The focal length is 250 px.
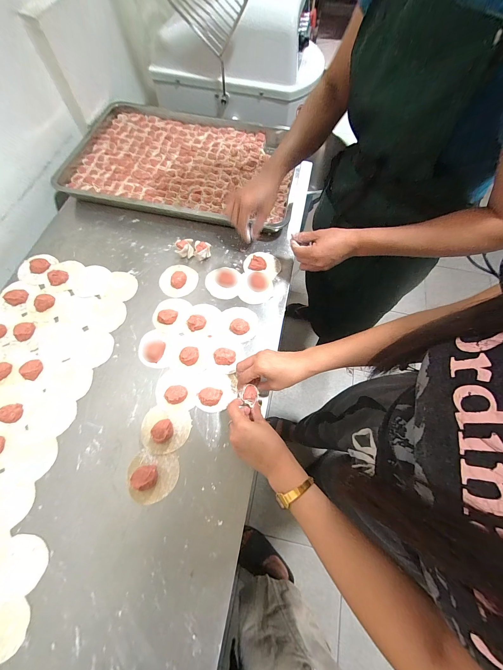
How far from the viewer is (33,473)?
1.338 feet

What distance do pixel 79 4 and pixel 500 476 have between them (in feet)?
3.674

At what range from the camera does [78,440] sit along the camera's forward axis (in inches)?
16.99

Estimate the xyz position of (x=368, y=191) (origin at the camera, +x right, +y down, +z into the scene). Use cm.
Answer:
(22.5, -27.6, 48.6)

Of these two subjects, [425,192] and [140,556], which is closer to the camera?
[140,556]

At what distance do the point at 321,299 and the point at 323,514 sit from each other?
61.8 cm

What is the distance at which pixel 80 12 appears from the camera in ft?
1.982

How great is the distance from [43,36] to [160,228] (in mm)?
447

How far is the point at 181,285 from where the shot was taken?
1.812ft

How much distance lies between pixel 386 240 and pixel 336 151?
99.5cm

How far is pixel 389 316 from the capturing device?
734mm

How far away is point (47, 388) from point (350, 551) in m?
0.529

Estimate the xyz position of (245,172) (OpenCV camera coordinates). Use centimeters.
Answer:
(-1.5, -42.8, 66.5)

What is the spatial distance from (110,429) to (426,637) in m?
0.461

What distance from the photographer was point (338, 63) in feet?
1.594

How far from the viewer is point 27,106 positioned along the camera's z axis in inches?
22.67

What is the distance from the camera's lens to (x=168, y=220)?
0.624m

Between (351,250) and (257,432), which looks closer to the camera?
(257,432)

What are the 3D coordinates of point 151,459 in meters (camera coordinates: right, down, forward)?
(-0.166, 0.207, 0.421)

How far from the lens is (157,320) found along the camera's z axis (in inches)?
20.43

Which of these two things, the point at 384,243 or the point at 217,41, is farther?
the point at 217,41
